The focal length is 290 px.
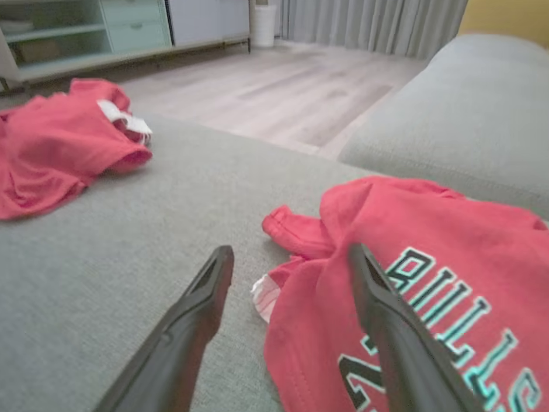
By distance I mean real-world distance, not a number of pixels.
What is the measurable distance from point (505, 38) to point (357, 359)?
7.821ft

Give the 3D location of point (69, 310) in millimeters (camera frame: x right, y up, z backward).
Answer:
(-126, -64, -175)

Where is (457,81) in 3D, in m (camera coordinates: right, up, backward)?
(0.452, 0.308, -0.711)

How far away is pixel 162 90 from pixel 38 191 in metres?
1.808

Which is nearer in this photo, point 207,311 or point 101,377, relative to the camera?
point 207,311

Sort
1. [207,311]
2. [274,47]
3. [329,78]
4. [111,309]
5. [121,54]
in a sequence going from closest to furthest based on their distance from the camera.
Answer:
1. [207,311]
2. [111,309]
3. [121,54]
4. [329,78]
5. [274,47]

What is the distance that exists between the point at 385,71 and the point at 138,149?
8.516 ft

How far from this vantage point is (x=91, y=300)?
0.590 feet

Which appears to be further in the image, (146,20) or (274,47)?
(274,47)

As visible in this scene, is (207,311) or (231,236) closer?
(207,311)

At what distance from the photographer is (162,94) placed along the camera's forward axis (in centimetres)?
177.8

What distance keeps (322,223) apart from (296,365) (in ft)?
0.302

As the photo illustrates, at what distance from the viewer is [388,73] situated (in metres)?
2.357

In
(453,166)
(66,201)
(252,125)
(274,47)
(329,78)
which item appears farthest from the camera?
(274,47)

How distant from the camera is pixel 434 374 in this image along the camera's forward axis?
0.054 m

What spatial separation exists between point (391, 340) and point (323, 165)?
284mm

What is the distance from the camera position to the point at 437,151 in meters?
0.448

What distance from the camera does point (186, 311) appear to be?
79 millimetres

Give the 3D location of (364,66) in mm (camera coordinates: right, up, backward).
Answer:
(765, 1181, -2517)

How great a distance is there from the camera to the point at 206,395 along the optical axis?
134 mm

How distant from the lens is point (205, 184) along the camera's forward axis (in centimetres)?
28.7

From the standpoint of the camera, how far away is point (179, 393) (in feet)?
0.209

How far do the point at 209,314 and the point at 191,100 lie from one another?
1.793m
